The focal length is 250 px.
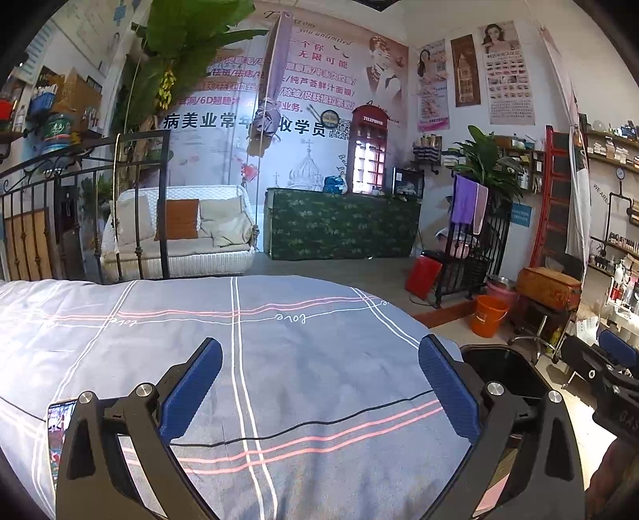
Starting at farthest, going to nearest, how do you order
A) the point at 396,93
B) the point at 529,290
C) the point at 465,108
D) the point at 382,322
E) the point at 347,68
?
1. the point at 396,93
2. the point at 347,68
3. the point at 465,108
4. the point at 529,290
5. the point at 382,322

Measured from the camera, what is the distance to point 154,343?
13.67 inches

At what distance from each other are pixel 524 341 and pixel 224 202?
106.71 inches

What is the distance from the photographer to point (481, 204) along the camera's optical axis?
1548mm

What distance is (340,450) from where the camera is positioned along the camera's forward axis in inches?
7.86

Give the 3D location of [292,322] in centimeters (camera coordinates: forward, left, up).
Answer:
(48.4, 5.7, -10.7)

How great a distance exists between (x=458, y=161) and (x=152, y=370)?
293.0cm

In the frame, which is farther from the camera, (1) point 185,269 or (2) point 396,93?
(2) point 396,93

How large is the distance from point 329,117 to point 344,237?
1530mm

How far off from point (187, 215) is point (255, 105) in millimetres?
1549

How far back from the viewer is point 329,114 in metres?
2.60

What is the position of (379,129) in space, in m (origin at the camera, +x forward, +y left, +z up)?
(2.807, -0.774, 1.845)

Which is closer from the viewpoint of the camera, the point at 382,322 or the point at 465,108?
the point at 382,322

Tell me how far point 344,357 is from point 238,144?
268.0cm

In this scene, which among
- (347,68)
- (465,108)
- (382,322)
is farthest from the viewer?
(347,68)

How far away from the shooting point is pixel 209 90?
1.99m

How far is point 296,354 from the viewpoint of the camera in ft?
1.25

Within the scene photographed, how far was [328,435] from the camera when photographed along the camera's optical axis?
220 mm

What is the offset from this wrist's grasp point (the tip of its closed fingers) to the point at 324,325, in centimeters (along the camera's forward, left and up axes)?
(35.1, -0.9, -7.6)

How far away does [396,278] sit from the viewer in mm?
2299

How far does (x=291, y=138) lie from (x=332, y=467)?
2.96 m

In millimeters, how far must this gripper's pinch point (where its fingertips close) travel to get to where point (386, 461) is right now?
180

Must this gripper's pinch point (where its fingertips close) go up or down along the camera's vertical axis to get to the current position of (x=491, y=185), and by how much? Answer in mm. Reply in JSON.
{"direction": "up", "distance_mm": 793}

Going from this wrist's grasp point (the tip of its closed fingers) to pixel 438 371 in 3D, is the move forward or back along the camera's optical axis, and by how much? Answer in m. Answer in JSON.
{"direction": "back", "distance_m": 0.047}

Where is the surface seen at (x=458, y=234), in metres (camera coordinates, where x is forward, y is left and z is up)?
(1.575, -1.000, 0.251)

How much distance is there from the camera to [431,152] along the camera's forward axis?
2587mm

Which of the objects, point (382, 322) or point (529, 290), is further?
point (529, 290)
